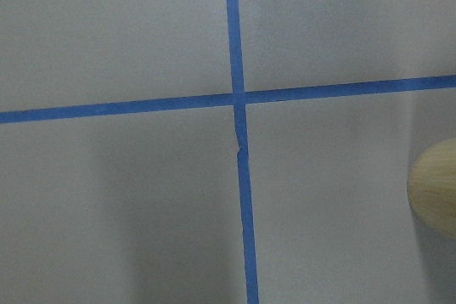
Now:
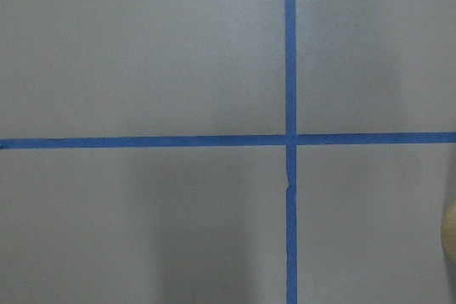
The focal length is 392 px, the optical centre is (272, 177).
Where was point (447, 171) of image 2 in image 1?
[411, 122]
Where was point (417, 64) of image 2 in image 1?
[373, 4]
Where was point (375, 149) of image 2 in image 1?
[332, 103]
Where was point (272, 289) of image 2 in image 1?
[229, 262]
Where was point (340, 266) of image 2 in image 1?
[301, 232]
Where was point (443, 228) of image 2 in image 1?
[409, 184]
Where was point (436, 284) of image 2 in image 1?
[404, 245]
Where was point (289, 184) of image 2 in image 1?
[239, 148]
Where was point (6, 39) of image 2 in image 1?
out of view
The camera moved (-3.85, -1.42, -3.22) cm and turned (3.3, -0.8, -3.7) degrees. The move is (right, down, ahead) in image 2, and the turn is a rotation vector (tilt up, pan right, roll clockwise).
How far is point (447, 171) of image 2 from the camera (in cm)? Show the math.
Match in image 1: (411, 122)
Lens distortion: small
With the camera's turn undone = (411, 122) rotated by (-3.3, 0.8, 3.7) degrees = (419, 154)
Disparity in x = 419 - 447 = -28 px
Pixels from centre = 419 - 272 = 147 px
Depth = (focal length * move right - pixels from centre * move ahead) / disparity = (392 * (-3.85) - 147 * (-3.22)) / (-28) = (-1509.2 - (-473.34)) / (-28) = -1035.86 / (-28) = 37.0 cm
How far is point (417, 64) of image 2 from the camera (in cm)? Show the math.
Match in image 1: (373, 4)
Lens distortion: small
With the camera's turn undone = (373, 4) rotated by (-3.3, 0.8, 3.7) degrees = (387, 37)
Disparity in x = 387 - 417 = -30 px
Pixels from centre = 387 - 272 = 115 px
Depth = (focal length * move right - pixels from centre * move ahead) / disparity = (392 * (-3.85) - 115 * (-3.22)) / (-30) = (-1509.2 - (-370.3)) / (-30) = -1138.9 / (-30) = 38.0 cm
